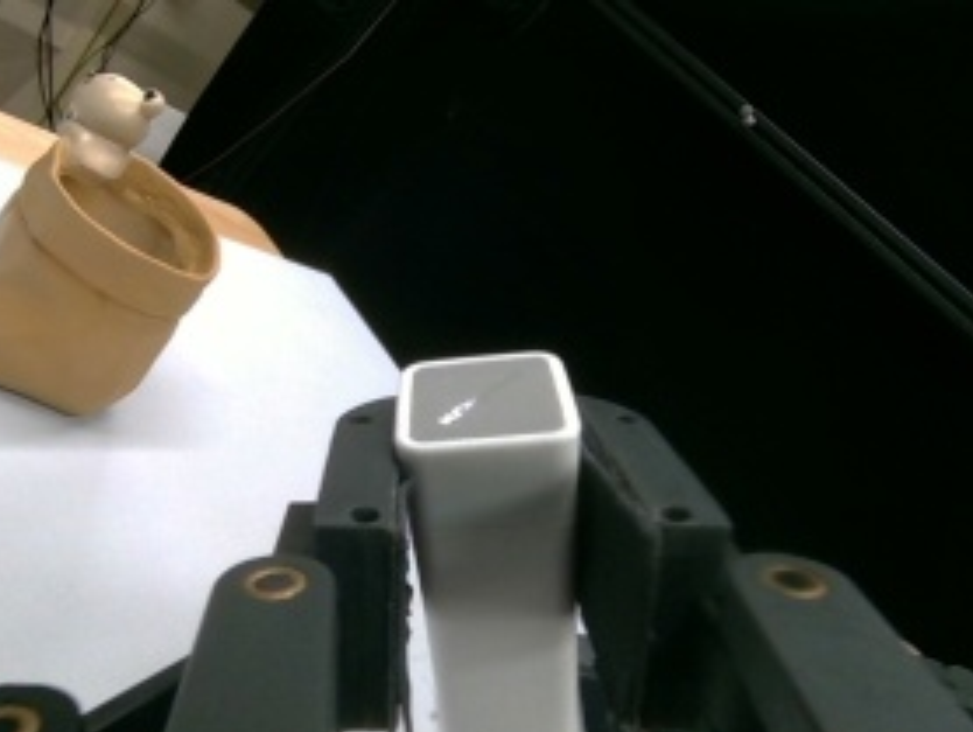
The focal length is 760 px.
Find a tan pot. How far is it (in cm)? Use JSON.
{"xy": [89, 271], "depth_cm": 23.8}
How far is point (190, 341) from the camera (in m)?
0.380
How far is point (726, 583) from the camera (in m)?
0.070
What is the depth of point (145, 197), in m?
0.295
